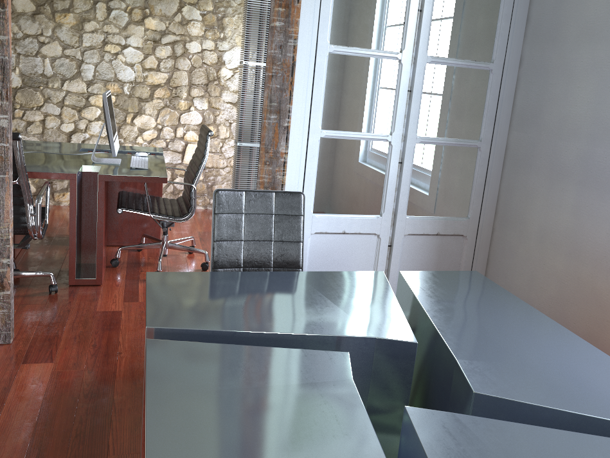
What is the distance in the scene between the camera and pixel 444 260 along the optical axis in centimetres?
336

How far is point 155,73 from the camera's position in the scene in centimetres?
540

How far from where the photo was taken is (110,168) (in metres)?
3.74

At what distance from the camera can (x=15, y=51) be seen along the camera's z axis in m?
5.04

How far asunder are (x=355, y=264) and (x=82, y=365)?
1.49 m

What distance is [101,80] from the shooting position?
5296 mm

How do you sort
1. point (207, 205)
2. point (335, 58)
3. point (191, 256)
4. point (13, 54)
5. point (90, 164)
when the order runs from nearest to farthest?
1. point (335, 58)
2. point (90, 164)
3. point (191, 256)
4. point (13, 54)
5. point (207, 205)

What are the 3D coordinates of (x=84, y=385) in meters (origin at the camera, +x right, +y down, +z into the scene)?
(-0.99, 0.70, 2.61)

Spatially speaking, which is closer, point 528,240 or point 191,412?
point 191,412

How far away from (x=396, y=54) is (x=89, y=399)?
2.20 metres

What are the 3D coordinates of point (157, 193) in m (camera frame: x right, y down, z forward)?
(-1.16, -0.28, 4.47)

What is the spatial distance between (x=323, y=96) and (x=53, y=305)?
1998 mm

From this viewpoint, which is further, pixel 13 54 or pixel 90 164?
pixel 13 54

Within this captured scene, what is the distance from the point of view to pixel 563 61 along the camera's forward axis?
9.16ft

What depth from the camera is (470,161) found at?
3.22 m

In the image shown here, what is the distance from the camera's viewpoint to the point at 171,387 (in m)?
1.46

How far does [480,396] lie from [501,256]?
1858mm

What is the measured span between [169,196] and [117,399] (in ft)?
11.3

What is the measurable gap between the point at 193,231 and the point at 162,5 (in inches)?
84.9

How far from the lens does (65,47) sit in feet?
16.8

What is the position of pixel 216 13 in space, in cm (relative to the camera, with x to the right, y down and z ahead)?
(-85, -209, 539)

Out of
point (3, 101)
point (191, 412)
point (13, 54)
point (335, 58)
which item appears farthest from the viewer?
point (13, 54)

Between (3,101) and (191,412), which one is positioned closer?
(191,412)
